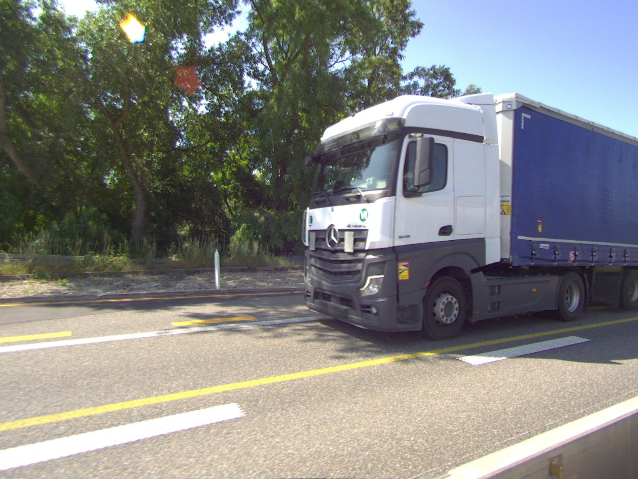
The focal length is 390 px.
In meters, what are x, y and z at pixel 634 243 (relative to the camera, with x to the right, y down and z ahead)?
(7.62, 0.09, 9.53)

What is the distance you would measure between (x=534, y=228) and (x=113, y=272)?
1168 cm

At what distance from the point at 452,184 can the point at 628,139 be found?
6.06 meters

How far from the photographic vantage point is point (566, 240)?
25.9 feet

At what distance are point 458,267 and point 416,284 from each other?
0.71 metres

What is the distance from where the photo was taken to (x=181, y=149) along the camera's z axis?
26.5 metres

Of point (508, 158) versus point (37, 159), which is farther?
point (37, 159)

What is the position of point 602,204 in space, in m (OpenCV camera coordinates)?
(6.19, -0.72, 8.61)

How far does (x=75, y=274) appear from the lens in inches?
453

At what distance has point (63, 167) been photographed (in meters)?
17.0

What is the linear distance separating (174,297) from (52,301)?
8.10 feet

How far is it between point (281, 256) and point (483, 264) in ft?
35.1

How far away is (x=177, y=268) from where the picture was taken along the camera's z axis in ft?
45.0

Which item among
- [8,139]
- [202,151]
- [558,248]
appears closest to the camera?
[558,248]

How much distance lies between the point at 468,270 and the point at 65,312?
288 inches

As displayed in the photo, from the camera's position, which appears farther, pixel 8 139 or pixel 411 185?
pixel 8 139

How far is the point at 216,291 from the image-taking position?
10318 mm

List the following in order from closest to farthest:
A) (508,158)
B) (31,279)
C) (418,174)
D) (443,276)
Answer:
1. (443,276)
2. (508,158)
3. (418,174)
4. (31,279)

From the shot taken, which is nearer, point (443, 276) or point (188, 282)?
point (443, 276)

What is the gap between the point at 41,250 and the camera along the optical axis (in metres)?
13.7

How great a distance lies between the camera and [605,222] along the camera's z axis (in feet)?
28.4

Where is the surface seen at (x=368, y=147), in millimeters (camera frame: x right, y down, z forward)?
(937, -1683, 7463)

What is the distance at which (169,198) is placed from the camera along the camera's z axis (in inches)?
896
